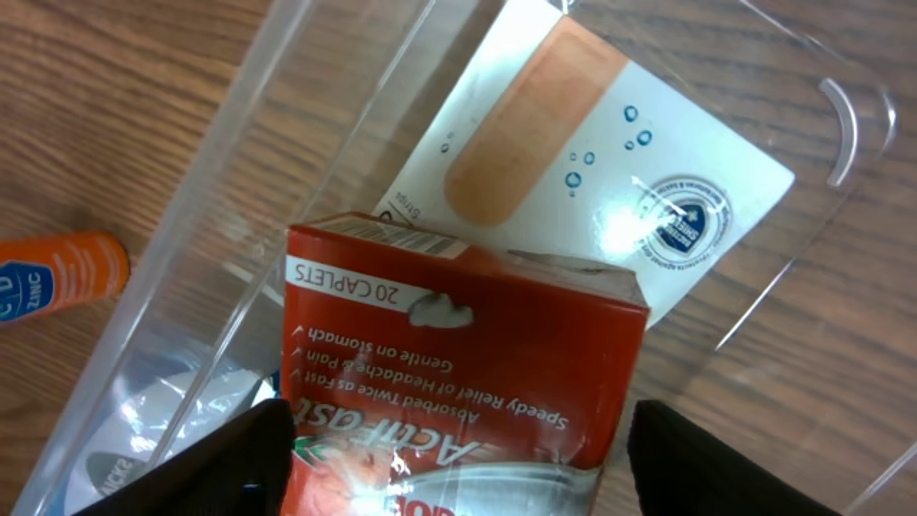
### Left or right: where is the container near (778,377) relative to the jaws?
right

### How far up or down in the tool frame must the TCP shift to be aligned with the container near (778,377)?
3.0cm down

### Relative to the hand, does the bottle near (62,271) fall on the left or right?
left

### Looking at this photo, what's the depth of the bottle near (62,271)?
~15.8cm

